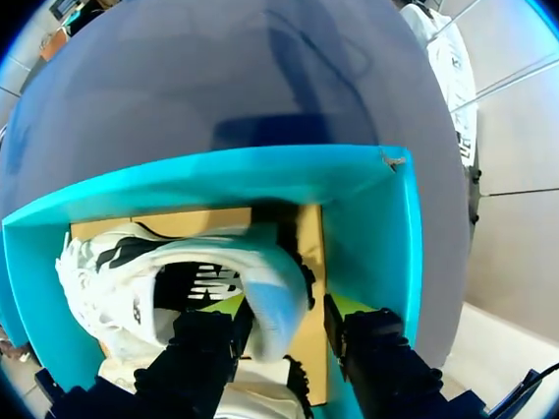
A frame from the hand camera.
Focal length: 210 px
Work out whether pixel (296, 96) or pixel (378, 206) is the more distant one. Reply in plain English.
That's pixel (296, 96).
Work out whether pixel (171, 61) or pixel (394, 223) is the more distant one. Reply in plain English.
That's pixel (171, 61).
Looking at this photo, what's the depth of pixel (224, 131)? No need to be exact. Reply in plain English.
Estimated at 21 cm.
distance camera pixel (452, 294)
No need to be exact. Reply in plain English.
21 cm, roughly.
